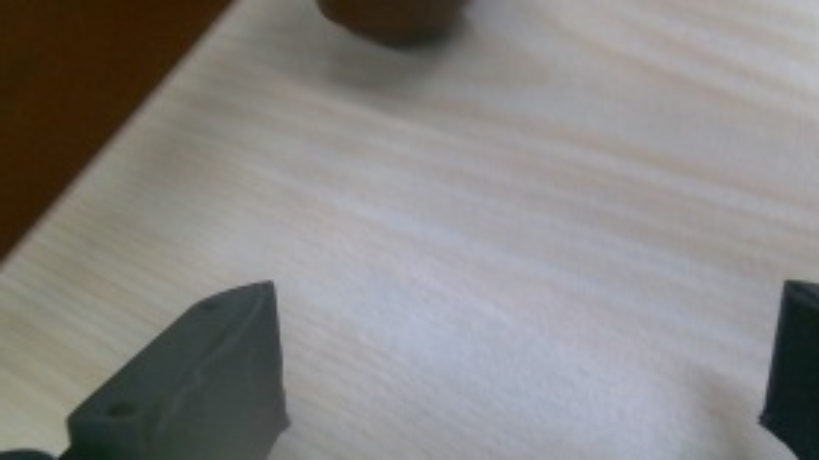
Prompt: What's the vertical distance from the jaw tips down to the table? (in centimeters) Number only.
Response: 1.6

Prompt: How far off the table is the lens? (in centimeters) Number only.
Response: 12.2

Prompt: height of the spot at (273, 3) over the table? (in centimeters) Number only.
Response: 0.0

